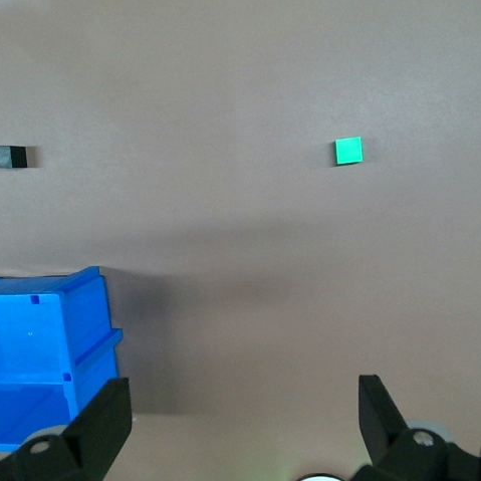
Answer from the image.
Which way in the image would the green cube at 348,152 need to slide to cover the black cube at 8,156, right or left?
Left
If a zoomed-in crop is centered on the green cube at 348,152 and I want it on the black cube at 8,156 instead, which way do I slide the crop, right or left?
Left
